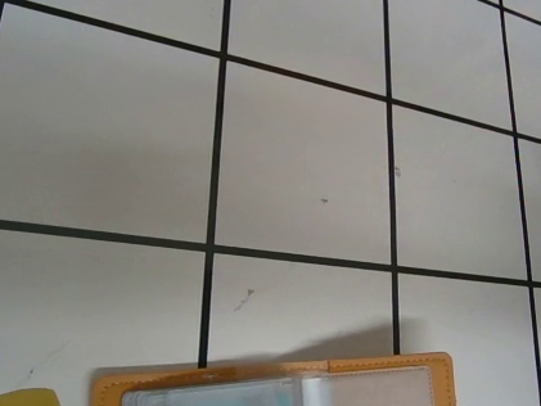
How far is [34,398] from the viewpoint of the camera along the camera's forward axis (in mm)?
88

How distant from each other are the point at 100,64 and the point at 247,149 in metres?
0.076

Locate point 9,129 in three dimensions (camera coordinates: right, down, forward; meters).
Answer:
(-0.106, -0.030, 0.216)

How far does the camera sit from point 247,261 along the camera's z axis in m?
0.237

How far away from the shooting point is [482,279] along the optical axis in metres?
0.285

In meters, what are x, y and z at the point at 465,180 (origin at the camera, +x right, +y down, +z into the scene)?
(0.118, -0.014, 0.301)

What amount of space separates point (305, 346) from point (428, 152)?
0.138 meters

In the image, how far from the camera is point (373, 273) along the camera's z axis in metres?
0.259

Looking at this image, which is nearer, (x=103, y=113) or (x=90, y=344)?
(x=90, y=344)

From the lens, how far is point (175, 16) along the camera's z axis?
260 mm

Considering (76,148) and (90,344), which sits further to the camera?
(76,148)

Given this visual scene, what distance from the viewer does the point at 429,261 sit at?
275mm

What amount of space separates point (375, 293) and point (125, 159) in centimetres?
13.7

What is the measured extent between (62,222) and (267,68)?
0.129 m

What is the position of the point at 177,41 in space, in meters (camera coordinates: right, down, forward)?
(-0.045, -0.079, 0.256)

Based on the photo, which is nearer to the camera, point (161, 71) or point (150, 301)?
point (150, 301)

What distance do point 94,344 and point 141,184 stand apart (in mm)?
71

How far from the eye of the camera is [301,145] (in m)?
0.265

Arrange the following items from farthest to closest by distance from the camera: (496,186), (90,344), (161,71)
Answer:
(496,186) > (161,71) > (90,344)

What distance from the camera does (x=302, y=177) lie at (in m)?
0.260

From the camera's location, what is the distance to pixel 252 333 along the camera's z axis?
0.228 metres

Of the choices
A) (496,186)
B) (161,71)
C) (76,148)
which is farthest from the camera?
(496,186)

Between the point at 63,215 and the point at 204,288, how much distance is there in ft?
0.216
